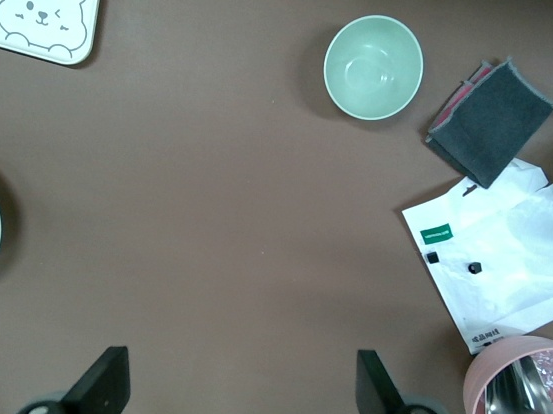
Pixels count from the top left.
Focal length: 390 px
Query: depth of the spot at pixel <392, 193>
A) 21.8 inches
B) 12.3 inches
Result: A) 21.8 inches
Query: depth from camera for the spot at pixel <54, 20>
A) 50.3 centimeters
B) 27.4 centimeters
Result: A) 50.3 centimeters
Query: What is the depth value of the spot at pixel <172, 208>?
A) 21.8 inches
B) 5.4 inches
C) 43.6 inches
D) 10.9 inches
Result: A) 21.8 inches
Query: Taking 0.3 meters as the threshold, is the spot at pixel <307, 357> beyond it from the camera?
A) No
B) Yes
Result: B) Yes
